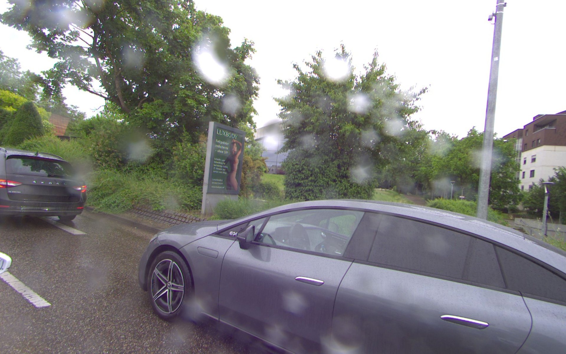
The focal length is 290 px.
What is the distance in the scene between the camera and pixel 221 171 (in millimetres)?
8532

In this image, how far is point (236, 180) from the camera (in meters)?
9.08

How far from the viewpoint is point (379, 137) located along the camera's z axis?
7.26m

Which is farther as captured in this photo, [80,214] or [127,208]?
[127,208]

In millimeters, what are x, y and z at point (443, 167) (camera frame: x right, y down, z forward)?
(22729, -2405, 41417)

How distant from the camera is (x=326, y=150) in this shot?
739 cm

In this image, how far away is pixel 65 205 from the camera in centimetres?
601

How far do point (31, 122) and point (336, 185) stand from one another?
2441 centimetres

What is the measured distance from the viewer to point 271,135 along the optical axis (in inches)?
2406

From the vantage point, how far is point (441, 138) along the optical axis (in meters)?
60.3

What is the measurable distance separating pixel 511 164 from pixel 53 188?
152 feet

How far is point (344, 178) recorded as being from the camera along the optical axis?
27.0 feet

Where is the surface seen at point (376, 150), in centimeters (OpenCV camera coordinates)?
(247, -90, 777)

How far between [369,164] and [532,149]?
2575 inches

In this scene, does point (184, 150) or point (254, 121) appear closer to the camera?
point (184, 150)

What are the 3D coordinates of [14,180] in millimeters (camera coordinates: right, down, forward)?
(-4996, -78, 5395)

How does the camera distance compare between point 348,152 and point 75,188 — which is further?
point 348,152

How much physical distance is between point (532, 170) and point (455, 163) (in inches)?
1195

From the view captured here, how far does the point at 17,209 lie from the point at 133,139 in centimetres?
622

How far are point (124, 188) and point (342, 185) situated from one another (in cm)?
701

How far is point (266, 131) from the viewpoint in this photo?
60438 mm

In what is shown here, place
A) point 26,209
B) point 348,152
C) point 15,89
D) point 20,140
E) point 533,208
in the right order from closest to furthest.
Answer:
1. point 26,209
2. point 348,152
3. point 20,140
4. point 15,89
5. point 533,208

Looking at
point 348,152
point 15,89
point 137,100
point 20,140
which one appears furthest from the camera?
point 15,89
